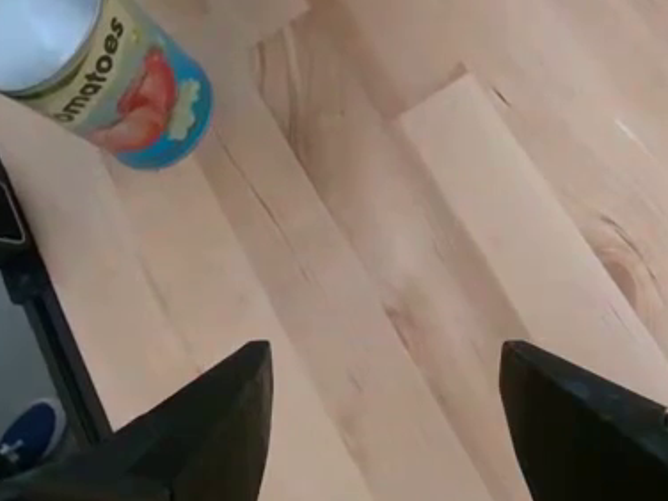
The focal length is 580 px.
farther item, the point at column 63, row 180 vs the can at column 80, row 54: the point at column 63, row 180
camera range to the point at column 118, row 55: 0.231m
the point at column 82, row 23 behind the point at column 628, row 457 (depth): 0.148m
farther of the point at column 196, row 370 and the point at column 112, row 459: the point at column 196, row 370
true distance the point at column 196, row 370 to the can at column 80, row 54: 0.151m
